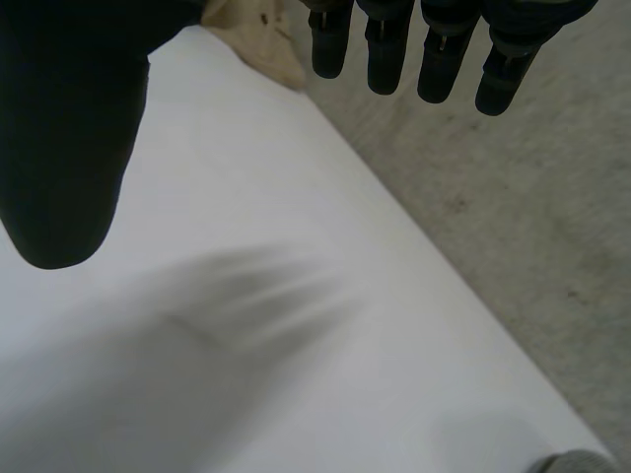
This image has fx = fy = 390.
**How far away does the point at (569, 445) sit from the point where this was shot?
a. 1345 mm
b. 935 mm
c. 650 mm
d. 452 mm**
d

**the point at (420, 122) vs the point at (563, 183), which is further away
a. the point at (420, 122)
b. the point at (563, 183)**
a

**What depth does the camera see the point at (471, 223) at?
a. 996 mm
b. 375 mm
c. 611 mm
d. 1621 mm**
c

